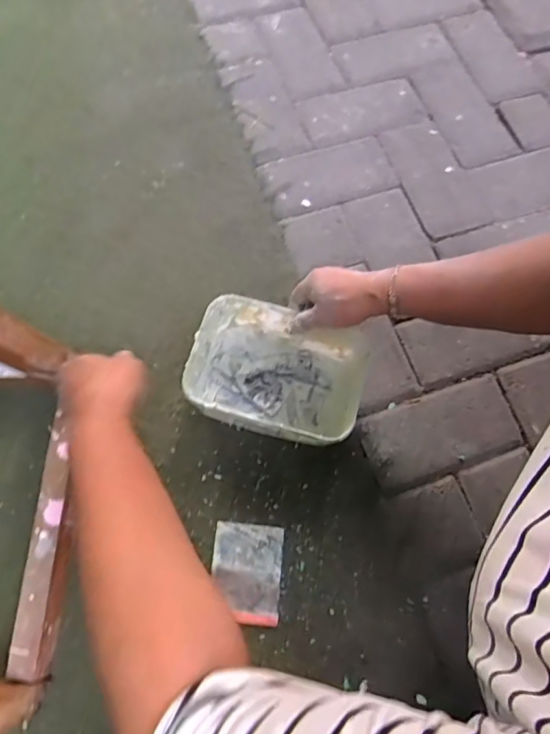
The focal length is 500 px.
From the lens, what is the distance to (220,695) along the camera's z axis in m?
0.24

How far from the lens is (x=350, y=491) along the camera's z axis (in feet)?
2.03

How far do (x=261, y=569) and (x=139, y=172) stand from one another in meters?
0.59

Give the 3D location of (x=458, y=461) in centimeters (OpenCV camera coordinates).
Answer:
(23.7, 12.2, 64.8)

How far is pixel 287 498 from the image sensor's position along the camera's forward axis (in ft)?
2.00

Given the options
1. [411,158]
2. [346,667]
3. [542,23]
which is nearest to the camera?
[346,667]

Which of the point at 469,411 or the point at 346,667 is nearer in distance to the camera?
the point at 346,667

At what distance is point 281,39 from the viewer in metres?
0.90

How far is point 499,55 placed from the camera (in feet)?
2.96

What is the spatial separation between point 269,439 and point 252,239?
0.29 m

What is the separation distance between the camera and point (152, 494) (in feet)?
1.11

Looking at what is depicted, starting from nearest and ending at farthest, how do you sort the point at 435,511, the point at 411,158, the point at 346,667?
the point at 346,667 < the point at 435,511 < the point at 411,158

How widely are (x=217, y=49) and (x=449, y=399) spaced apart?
0.70 m

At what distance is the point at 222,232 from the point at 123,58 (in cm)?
37.6

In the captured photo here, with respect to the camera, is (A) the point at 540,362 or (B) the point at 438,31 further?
(B) the point at 438,31

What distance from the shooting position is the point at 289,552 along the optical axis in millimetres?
594

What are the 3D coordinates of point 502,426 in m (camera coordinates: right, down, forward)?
(0.305, 0.079, 0.671)

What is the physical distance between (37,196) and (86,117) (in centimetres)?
15.7

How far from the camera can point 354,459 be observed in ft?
2.08

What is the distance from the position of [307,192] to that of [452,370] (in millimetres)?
342

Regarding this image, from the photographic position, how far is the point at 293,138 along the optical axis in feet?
2.67

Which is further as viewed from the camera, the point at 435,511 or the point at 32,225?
the point at 32,225

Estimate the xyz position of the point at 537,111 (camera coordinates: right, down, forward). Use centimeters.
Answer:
(44.8, -43.6, 86.0)
